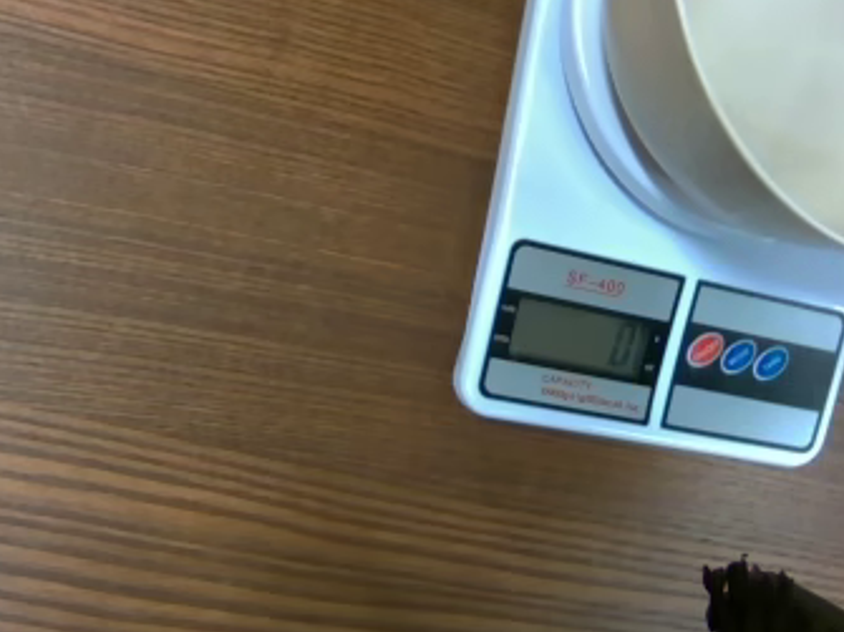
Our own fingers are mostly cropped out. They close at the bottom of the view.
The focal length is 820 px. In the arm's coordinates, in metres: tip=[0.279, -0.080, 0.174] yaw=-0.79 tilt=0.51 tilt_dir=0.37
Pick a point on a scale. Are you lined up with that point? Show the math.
Scale: at (661, 326)
Where the gripper would land: (228, 419)
Offset right in the picture: about 0.151 m
Offset up in the picture: about 0.033 m
Picture right, in the arm's axes = (cos(yaw), sin(yaw)) = (cos(-0.79), sin(-0.79)) = (0.704, -0.710)
Picture up, in the arm's axes = (-sin(yaw), cos(yaw)) = (0.710, 0.704)
Move = offset right * picture right + offset up * picture up = 0.151 * (0.704, -0.710) + 0.033 * (0.710, 0.704) = (0.130, -0.084) m
Target = tip + move = (0.279, -0.080) + (0.130, -0.084) = (0.409, -0.164) m
Distance to move = sqrt(0.130^2 + (-0.084)^2) = 0.155 m
Lined up (within 0.02 m)? 0.155 >= 0.02, so no
